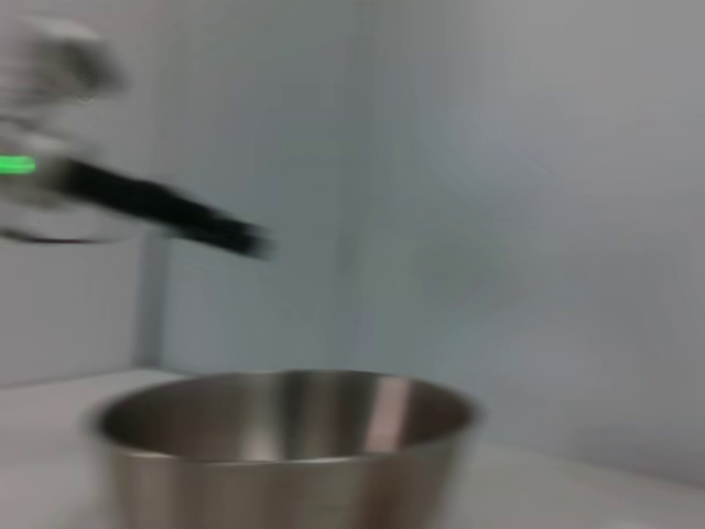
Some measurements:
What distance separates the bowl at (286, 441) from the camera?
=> Roughly 48.0 cm.
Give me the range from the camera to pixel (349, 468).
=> Pixel (349, 468) sits about 31.5 cm away.
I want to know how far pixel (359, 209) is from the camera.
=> It's 75.4 cm away.
